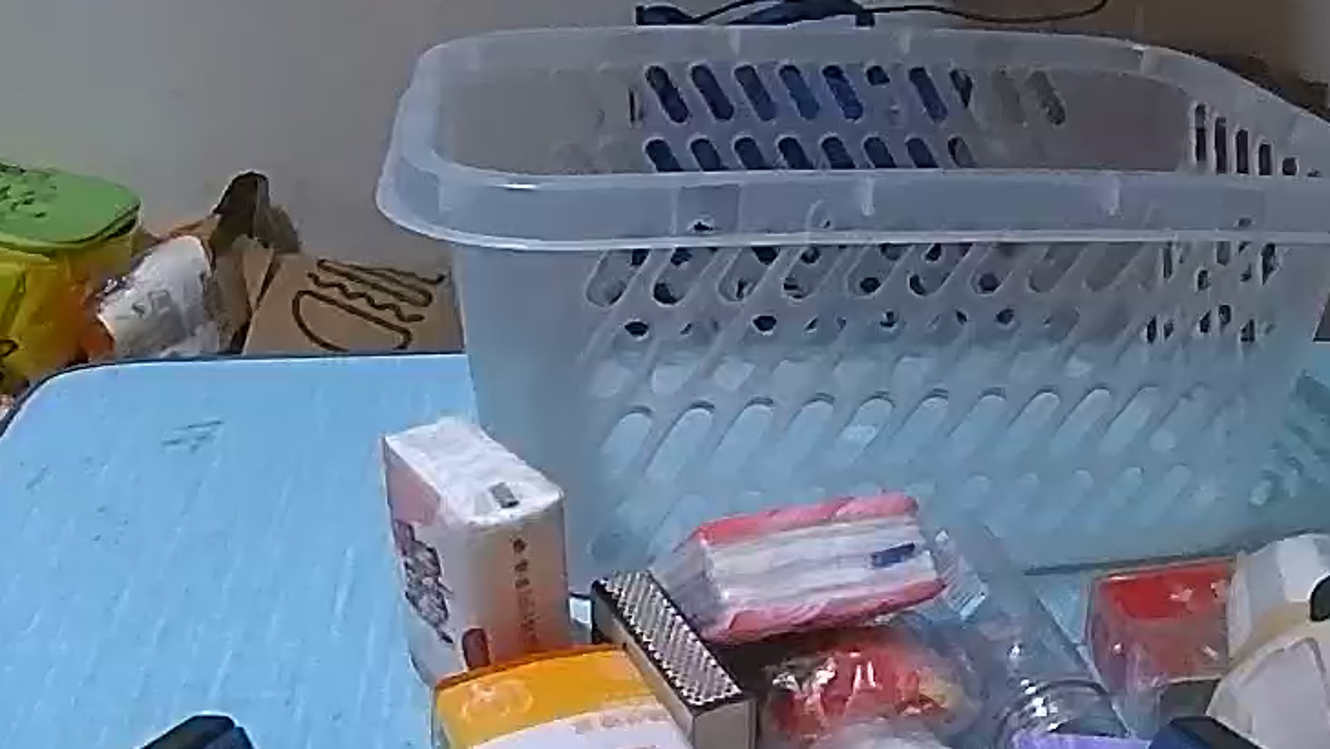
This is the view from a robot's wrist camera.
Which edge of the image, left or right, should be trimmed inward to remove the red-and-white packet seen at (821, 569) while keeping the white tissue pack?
right
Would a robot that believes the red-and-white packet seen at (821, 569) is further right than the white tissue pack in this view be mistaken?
no
